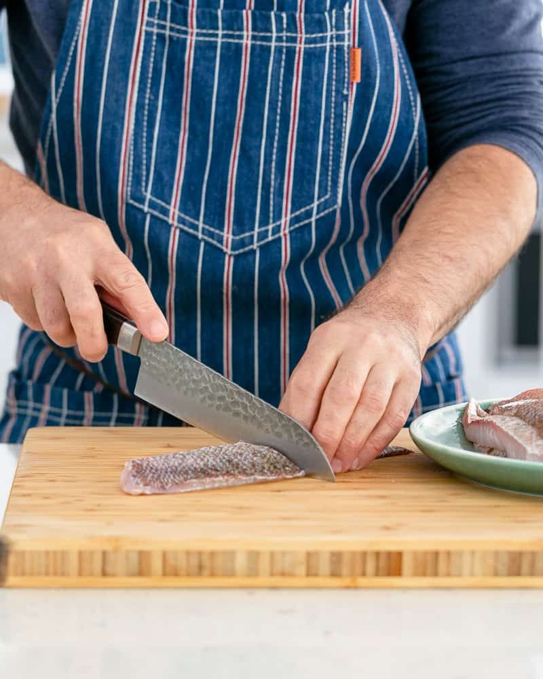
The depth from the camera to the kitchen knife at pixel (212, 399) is 4.1 feet.
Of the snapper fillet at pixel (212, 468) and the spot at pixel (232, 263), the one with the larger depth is the spot at pixel (232, 263).
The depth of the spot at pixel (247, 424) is 4.1 feet.
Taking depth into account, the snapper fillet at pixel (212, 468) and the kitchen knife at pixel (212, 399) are 0.3 feet apart.
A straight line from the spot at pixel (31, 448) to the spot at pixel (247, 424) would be 0.6 feet long.
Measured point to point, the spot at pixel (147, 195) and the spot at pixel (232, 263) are 0.3 feet apart.
